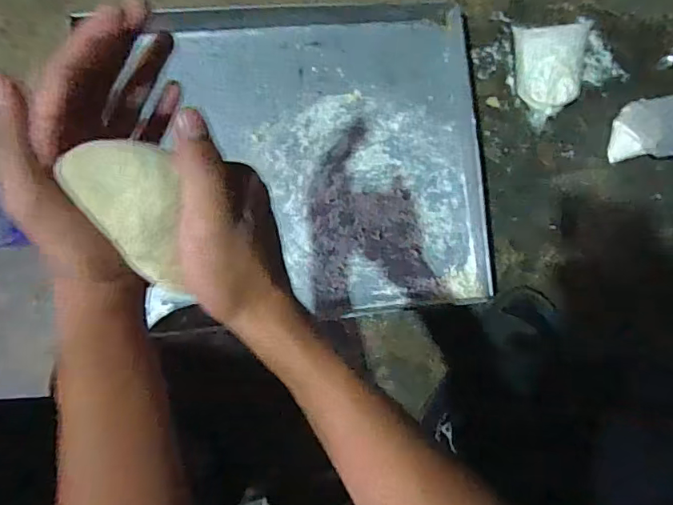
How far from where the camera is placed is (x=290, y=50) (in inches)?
27.97

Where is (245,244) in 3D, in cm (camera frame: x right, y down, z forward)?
(-5.0, -0.4, 28.7)

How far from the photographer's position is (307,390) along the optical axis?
306 millimetres

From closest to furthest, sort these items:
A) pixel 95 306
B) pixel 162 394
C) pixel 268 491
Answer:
pixel 95 306 → pixel 162 394 → pixel 268 491

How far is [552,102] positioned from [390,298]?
0.357 m

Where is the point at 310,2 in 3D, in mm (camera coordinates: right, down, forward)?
(-35, -355, 724)

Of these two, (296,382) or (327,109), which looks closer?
(296,382)

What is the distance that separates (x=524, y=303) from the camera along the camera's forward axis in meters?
0.699

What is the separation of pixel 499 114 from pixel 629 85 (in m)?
0.246

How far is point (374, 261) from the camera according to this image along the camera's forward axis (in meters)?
0.702

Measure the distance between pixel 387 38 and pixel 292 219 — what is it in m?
0.288

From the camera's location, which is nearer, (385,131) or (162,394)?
(162,394)

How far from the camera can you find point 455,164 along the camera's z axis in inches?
28.10

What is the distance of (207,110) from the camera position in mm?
694

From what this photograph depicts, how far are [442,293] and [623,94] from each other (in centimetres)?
46.1

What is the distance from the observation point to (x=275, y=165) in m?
0.701

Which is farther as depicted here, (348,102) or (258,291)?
(348,102)

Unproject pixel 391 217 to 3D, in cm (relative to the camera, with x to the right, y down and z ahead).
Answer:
(7.8, -4.9, 70.6)

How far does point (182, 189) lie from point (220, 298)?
0.217 ft

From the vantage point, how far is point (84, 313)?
289 mm

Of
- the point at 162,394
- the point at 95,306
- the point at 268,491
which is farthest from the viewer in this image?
the point at 268,491

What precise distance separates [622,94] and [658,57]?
0.231 feet

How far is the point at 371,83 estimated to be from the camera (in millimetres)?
719
